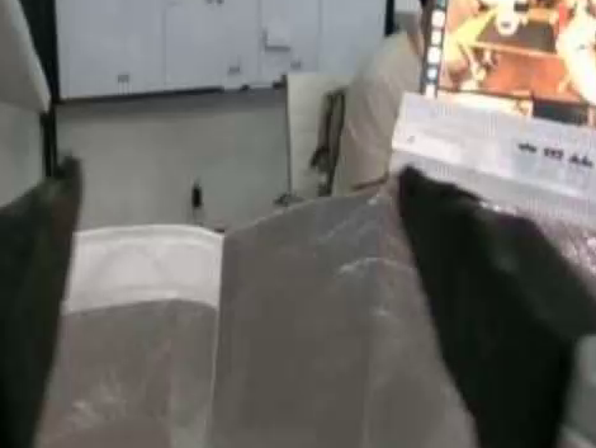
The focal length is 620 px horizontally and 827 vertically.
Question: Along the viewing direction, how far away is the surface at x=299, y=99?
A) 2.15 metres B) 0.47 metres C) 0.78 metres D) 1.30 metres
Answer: A) 2.15 metres

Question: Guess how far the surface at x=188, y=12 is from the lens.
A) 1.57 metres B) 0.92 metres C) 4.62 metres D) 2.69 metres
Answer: D) 2.69 metres

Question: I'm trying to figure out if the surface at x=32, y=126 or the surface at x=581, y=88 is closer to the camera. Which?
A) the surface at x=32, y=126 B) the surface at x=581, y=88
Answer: B) the surface at x=581, y=88

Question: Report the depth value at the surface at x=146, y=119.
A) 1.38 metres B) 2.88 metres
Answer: B) 2.88 metres

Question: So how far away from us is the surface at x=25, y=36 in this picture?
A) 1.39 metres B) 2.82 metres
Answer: A) 1.39 metres

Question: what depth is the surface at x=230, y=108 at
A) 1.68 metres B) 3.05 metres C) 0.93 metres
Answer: B) 3.05 metres

